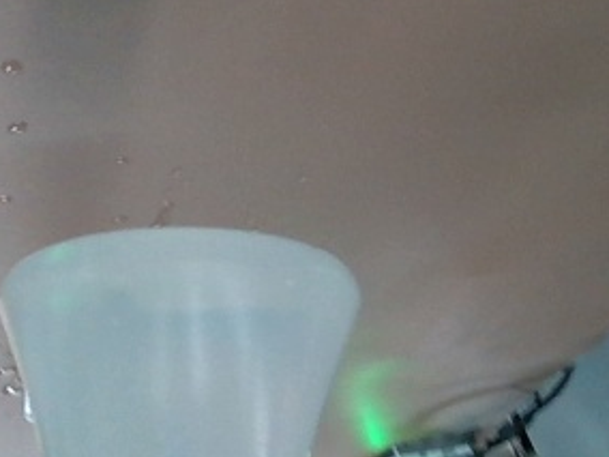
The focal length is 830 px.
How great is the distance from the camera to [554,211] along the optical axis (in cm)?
72.6

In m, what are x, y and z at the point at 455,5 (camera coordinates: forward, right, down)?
(0.462, 0.082, -0.123)

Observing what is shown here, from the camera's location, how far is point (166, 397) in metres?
0.13

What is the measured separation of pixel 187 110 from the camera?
0.46 metres

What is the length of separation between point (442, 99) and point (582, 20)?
9.4 cm

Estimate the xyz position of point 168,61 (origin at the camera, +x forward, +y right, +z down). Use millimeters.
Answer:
(421, -70, -86)

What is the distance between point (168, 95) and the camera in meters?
0.44

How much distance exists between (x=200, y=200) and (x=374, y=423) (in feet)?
2.09

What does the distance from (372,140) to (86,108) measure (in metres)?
0.20

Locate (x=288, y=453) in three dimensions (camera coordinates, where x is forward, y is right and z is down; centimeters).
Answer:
(13.7, -0.3, 3.7)

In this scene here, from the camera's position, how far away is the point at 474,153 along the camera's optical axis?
1.973 feet

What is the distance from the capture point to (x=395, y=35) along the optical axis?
0.47m

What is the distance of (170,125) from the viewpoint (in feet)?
1.52

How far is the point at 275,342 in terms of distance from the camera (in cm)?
13.7

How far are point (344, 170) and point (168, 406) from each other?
1.451 feet

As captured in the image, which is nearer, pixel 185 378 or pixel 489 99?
pixel 185 378

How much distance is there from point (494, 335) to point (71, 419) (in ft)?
2.82

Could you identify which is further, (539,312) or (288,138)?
(539,312)

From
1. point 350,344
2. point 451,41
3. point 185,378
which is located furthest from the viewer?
point 350,344

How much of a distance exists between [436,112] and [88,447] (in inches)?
17.37

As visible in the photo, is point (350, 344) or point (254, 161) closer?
point (254, 161)

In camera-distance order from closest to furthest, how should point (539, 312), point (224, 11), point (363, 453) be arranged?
1. point (224, 11)
2. point (539, 312)
3. point (363, 453)

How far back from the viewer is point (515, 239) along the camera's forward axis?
74.8cm
